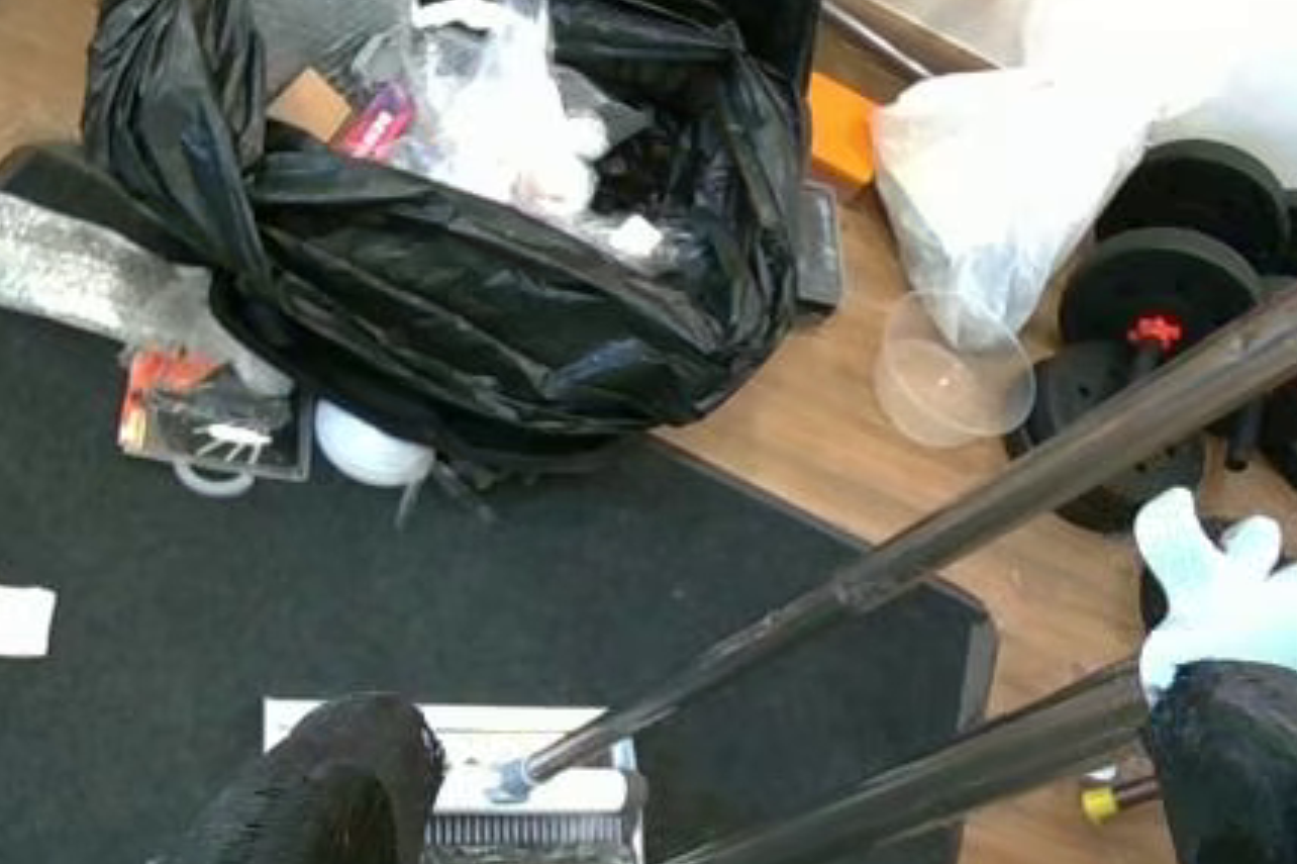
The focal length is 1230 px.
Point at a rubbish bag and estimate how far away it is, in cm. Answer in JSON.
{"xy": [443, 313], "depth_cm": 86.9}
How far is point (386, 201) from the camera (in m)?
0.816
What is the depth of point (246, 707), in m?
0.838
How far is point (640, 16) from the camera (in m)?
0.954
